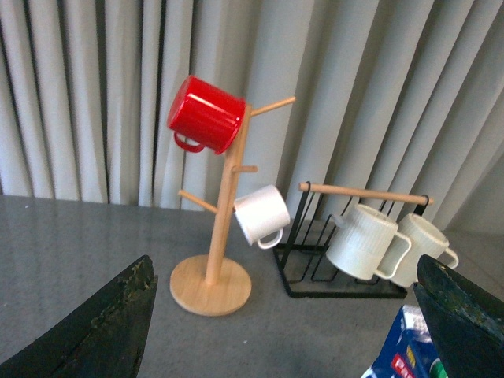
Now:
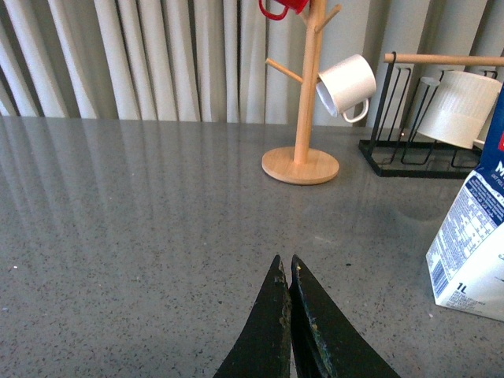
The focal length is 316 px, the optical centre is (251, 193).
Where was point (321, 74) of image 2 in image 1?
[237, 205]
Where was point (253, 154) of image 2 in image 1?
[162, 263]
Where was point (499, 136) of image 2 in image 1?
[393, 354]
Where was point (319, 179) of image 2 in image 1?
[229, 310]
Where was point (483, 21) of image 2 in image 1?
[384, 141]
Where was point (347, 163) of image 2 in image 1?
[260, 276]
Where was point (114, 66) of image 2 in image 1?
[1, 139]
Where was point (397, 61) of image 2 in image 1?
[311, 190]
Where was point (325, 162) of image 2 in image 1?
[237, 281]
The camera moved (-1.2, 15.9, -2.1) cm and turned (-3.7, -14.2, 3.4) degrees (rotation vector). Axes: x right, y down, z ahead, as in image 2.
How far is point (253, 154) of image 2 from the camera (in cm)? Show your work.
In image 1: (162, 263)
Lens distortion: small
Corrected for the turn = (162, 263) rotated by (3.7, 14.2, -3.4) degrees = (247, 242)
Parallax in y = 242 − 154 = 88 px
Pixels from centre = 242 − 193 = 49 px
Depth = (focal length × move down − pixels from centre × move ahead) ÷ parallax = (316 × 15.9 − 49 × (-2.1)) ÷ 88 = (5024.4 − (-102.9)) ÷ 88 = 5127.3 ÷ 88 = 58.3 cm
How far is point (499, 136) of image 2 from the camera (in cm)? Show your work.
In image 1: (393, 354)
Lens distortion: small
Corrected for the turn = (393, 354) rotated by (3.7, 14.2, -3.4) degrees = (505, 341)
Parallax in y = 341 − 136 = 205 px
Pixels from centre = 341 − 193 = 148 px
Depth = (focal length × move down − pixels from centre × move ahead) ÷ parallax = (316 × 15.9 − 148 × (-2.1)) ÷ 205 = (5024.4 − (-310.8)) ÷ 205 = 5335.2 ÷ 205 = 26.0 cm
